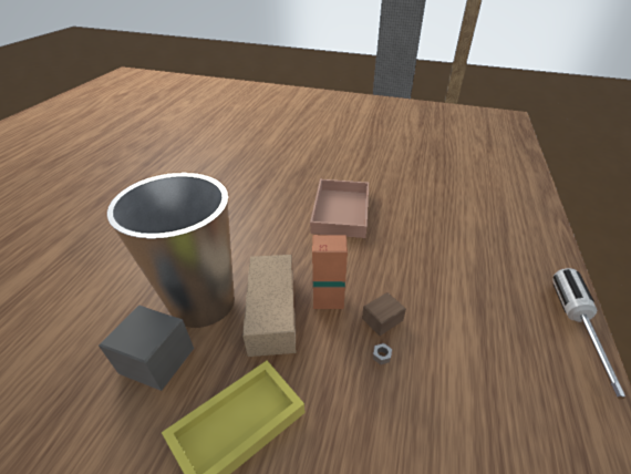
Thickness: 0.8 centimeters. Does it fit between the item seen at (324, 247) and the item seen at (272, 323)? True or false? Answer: true
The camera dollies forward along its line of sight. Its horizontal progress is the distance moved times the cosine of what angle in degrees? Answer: 39
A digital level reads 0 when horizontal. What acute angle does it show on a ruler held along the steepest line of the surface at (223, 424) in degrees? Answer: 0
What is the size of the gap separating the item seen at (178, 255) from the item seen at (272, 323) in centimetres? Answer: 1.2
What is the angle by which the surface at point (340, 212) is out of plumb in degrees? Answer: 90
